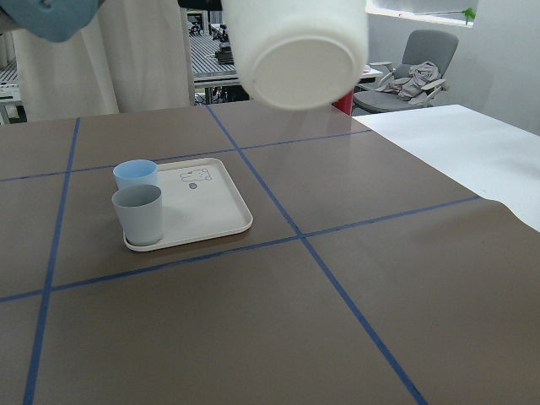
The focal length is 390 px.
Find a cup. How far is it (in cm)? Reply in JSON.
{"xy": [137, 202], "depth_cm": 65.8}
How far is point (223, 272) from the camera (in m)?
0.595
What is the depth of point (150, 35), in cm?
167.3
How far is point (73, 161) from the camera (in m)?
0.932
